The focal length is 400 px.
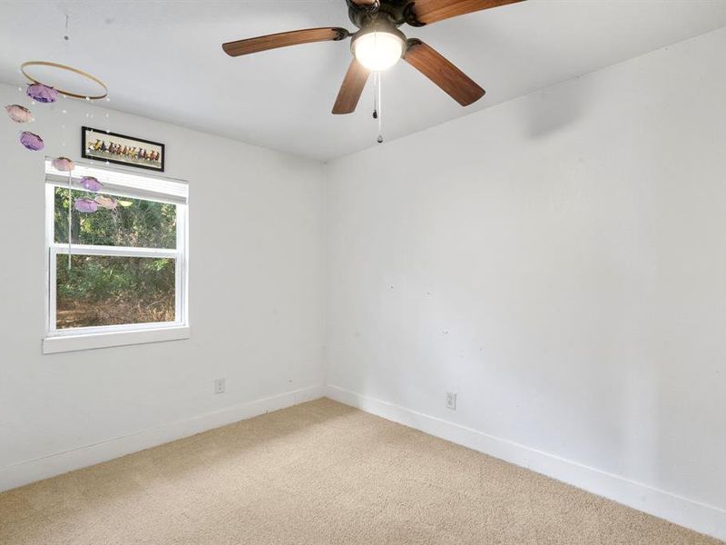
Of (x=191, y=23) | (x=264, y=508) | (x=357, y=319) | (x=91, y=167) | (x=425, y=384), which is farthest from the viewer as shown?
(x=357, y=319)

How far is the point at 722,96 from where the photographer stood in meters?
1.93

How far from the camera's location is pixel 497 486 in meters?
2.36

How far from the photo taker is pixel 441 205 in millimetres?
3073

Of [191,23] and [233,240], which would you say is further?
[233,240]

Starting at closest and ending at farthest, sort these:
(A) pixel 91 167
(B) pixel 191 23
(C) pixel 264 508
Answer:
(B) pixel 191 23, (C) pixel 264 508, (A) pixel 91 167

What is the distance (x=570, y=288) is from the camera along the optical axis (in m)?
2.42

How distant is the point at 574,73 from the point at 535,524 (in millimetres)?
2443

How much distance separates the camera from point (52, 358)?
246cm

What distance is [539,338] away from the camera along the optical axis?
8.34ft

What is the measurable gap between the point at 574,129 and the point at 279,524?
8.92ft

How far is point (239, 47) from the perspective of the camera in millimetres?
1531

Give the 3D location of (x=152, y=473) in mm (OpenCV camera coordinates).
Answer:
(-1321, 1257, 2491)

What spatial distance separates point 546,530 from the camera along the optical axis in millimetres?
1972

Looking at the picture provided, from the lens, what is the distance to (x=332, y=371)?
13.0 feet

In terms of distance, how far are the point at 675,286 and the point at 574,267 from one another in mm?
484

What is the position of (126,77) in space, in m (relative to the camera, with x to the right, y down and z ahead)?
(-1.35, -1.11, 2.27)

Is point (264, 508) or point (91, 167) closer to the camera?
point (264, 508)

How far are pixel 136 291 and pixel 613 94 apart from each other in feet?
10.9

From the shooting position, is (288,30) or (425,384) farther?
(425,384)

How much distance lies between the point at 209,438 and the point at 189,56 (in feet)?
8.40

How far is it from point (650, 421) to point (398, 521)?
1409 millimetres

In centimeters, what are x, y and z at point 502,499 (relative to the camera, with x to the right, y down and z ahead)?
(77, 126, 224)
